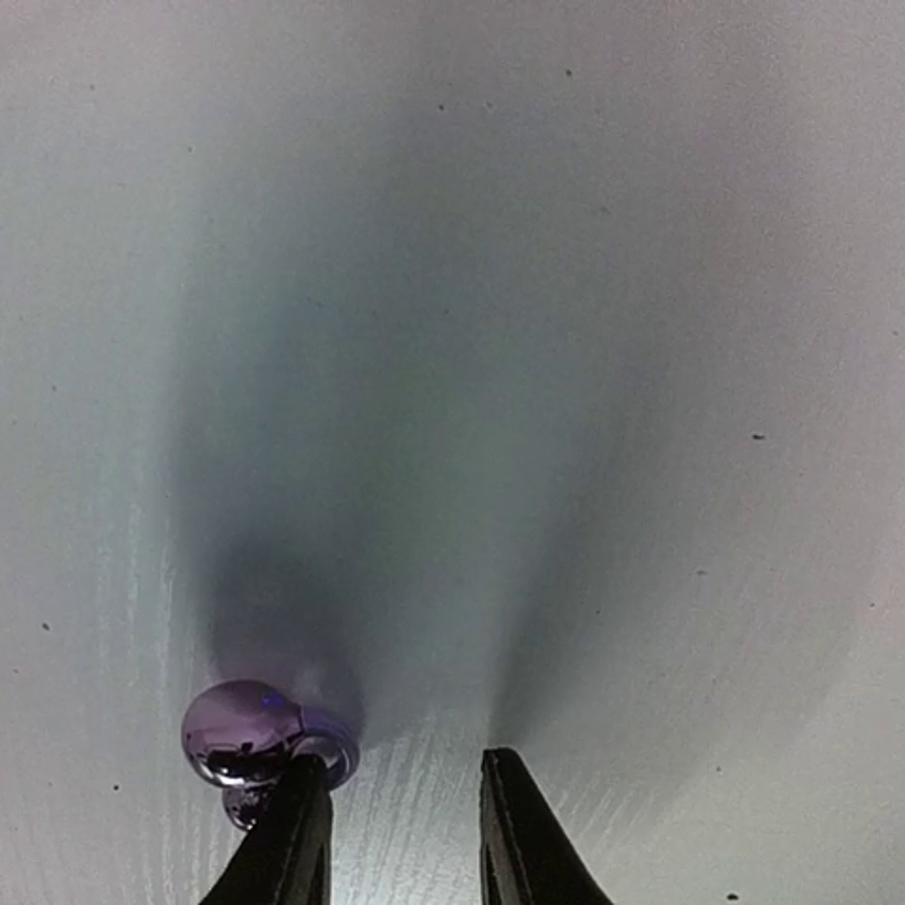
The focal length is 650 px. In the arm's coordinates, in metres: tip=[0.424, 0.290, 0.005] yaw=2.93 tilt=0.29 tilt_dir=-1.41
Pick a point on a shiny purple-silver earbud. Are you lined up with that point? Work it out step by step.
Shiny purple-silver earbud: at (246, 732)
Going straight down, the gripper lands at: (408, 763)
Offset right in the image ≈ -0.023 m
Offset up in the image ≈ 0.011 m
Image right, in the arm's axes = (cos(yaw), sin(yaw)) = (cos(2.93), sin(2.93)) = (-0.978, 0.210)
Image up, in the arm's axes = (-sin(yaw), cos(yaw)) = (-0.210, -0.978)
Move = offset right · image right + offset up · image up = -0.023 · (-0.978, 0.210) + 0.011 · (-0.210, -0.978) = (0.020, -0.016) m
Target = tip + move = (0.424, 0.290) + (0.020, -0.016) = (0.444, 0.274) m
Length of the move = √(0.020² + (-0.016)²) = 0.026 m
Lined up (within 0.02 m)? 0.026 ≥ 0.02, so no
